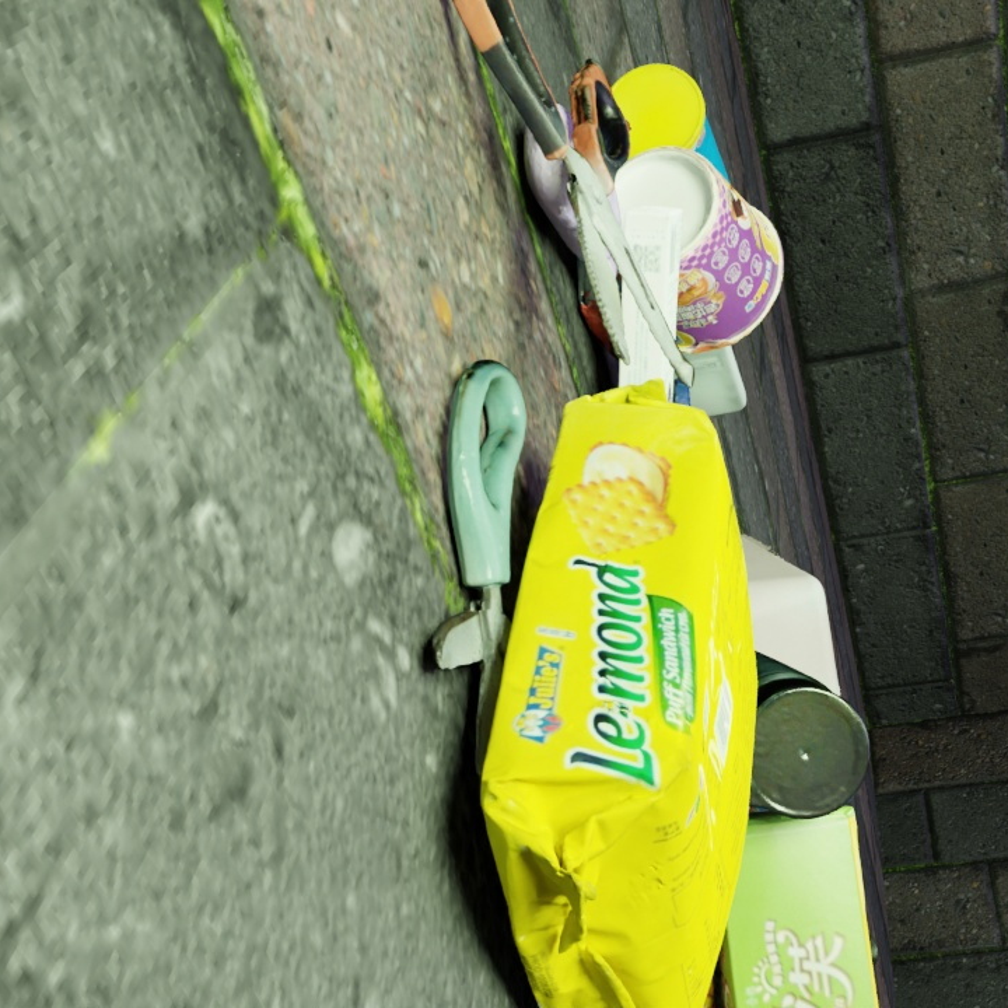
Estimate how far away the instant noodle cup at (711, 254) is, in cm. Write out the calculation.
Opposite edges: (655, 147), (739, 342)
True size ≈ 13.4 cm
Size in pixels = √((739 − 655)² + (342 − 147)²) = 212 px
Focal length ≈ 1280 px
Distance from the camera = focal length × true size ÷ size in pixels = 1280 × 13.4 ÷ 212 = 80.9 cm
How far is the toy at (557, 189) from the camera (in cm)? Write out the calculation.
Opposite edges: (557, 112), (620, 219)
True size ≈ 6.3 cm
Size in pixels = √((620 − 557)² + (219 − 112)²) = 124 px
Distance from the camera = focal length × true size ÷ size in pixels = 1280 × 6.3 ÷ 124 = 65.0 cm
